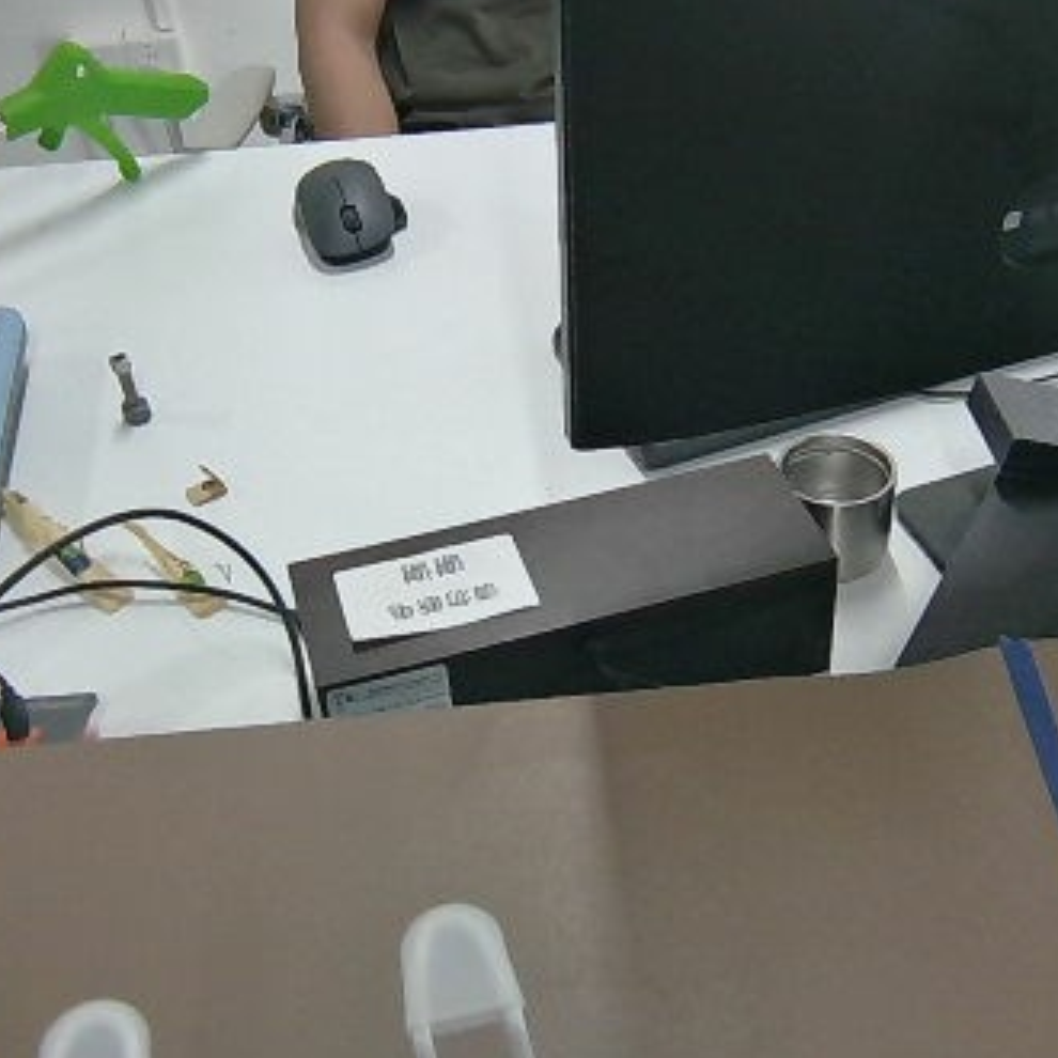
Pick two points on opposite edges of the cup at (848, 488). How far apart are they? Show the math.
Physical size ≈ 6.5 cm
Edge pixels: (821, 437), (884, 556)
Apparent size = √((884 - 821)² + (556 - 437)²) = 135 px
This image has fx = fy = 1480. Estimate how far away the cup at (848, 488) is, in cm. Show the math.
Depth = focal length × physical size / apparent size = 1480 × 6.5 / 135 = 71.3 cm
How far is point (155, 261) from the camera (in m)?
0.995
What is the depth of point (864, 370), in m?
0.594
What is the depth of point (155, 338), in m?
0.922
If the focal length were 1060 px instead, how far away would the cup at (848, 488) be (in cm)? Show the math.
Depth = focal length × physical size / apparent size = 1060 × 6.5 / 135 = 51.0 cm
